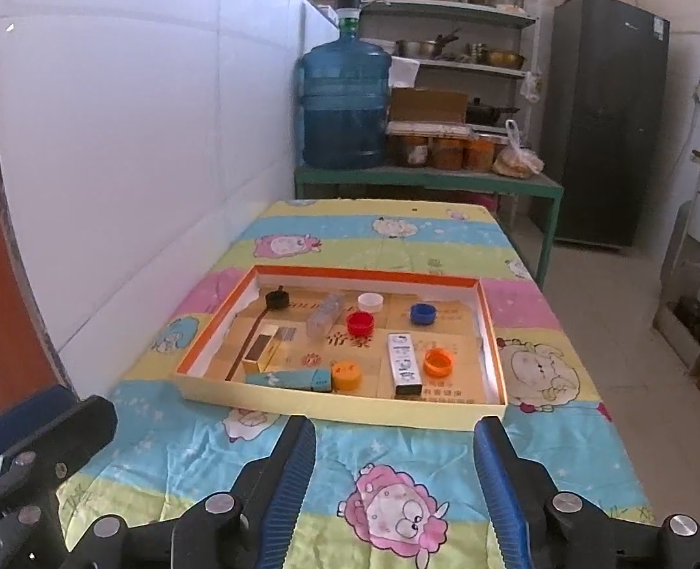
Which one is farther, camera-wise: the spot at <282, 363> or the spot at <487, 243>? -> The spot at <487, 243>
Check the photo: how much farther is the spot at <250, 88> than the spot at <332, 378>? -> 37.1 cm
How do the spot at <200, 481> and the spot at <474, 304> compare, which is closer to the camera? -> The spot at <200, 481>
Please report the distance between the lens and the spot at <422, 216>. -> 81.2 cm
